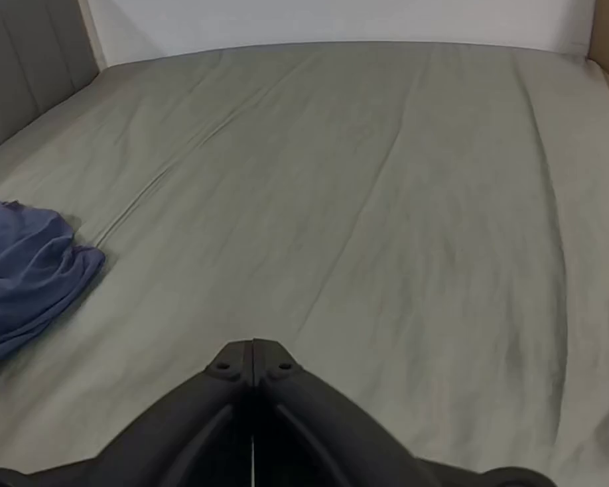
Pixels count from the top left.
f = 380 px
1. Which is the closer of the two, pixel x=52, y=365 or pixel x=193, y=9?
pixel x=52, y=365
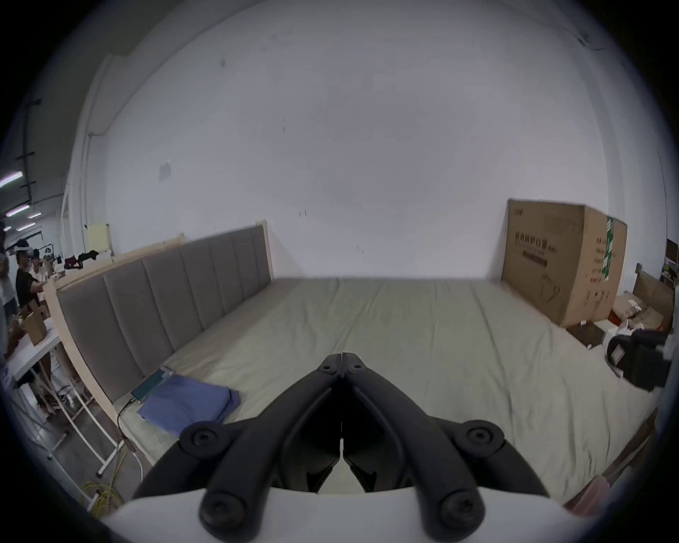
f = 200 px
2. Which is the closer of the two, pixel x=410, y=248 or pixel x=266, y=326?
pixel x=266, y=326
